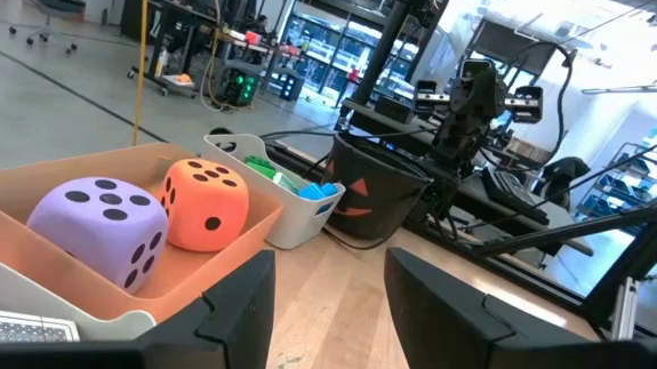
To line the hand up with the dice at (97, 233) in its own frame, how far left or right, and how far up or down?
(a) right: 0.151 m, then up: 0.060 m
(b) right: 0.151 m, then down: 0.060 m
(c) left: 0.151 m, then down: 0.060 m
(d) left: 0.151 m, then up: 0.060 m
c
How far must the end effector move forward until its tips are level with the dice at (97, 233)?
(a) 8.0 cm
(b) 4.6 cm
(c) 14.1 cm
c
